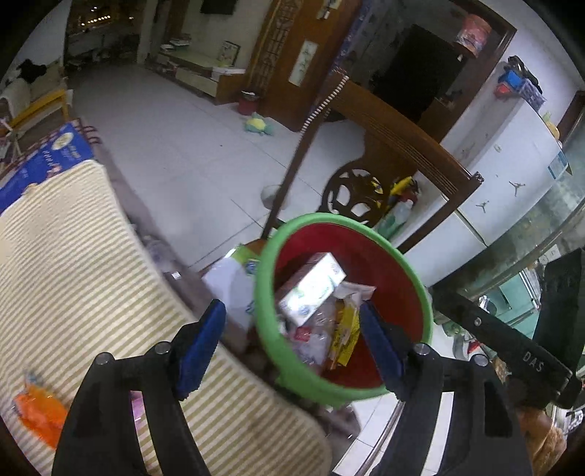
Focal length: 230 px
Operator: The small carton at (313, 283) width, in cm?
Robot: 6.0 cm wide.
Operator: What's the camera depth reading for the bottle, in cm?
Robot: Its depth is about 146.2 cm.
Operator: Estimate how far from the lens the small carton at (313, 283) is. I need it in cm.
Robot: Its depth is about 31.9 cm.
